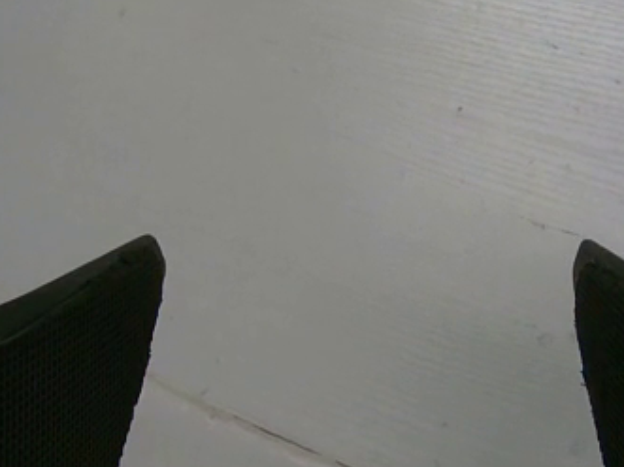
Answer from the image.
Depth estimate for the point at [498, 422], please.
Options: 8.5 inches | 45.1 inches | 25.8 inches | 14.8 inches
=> 14.8 inches
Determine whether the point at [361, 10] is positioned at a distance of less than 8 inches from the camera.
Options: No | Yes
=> No
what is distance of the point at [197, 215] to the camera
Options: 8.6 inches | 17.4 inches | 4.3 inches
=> 17.4 inches
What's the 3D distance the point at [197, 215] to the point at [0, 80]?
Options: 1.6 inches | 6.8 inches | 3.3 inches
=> 6.8 inches
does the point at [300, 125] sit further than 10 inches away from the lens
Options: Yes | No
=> Yes
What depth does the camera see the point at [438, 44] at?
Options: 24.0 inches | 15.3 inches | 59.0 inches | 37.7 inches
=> 15.3 inches
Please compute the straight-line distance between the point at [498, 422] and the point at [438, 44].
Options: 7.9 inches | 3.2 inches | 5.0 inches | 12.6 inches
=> 7.9 inches
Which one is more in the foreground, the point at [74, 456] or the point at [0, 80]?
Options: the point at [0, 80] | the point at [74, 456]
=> the point at [74, 456]
